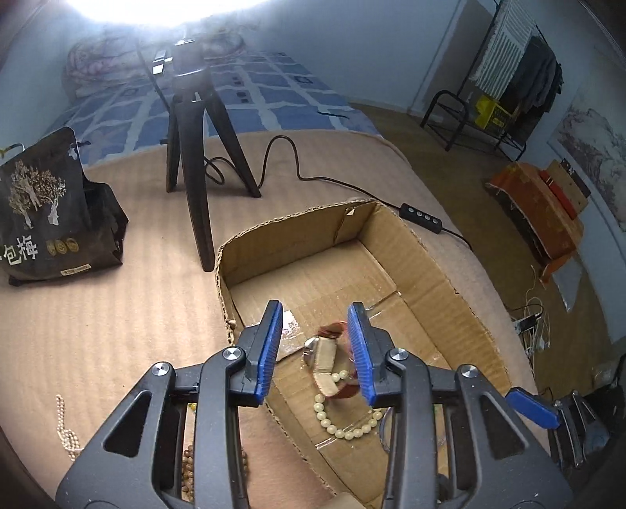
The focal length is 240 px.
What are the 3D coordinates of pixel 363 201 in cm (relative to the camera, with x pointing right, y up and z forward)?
(4.8, 4.4, 22.5)

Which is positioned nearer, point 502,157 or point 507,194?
point 507,194

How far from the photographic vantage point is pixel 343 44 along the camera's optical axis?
1.11 meters

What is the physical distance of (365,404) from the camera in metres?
0.17

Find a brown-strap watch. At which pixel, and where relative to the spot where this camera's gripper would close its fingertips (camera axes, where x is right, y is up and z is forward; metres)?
(326, 360), offset (0.011, -0.058, 0.052)

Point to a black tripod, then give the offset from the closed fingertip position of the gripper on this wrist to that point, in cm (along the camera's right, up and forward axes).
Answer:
(195,156), offset (-9.4, 10.7, 3.6)

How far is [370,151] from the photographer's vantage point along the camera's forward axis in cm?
42.5

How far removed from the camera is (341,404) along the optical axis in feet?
0.55

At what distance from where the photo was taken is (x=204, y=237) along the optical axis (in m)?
0.21

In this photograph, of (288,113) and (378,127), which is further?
(378,127)

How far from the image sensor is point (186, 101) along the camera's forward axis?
0.456ft

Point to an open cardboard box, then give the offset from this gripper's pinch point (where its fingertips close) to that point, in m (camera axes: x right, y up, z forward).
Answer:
[438,289], offset (0.118, -0.006, 0.074)

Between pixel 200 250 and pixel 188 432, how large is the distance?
0.17 metres

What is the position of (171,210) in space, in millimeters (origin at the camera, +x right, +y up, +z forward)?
(-170, 44, 250)

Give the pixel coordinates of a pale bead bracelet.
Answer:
(344, 426)

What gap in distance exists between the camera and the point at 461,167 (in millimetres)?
1335

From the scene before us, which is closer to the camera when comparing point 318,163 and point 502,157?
point 318,163

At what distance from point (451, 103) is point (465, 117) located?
1.348 ft

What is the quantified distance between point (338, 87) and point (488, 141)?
197.3cm

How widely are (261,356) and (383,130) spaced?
153.0cm

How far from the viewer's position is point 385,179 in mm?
378

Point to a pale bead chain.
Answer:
(63, 432)

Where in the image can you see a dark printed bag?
(51, 211)
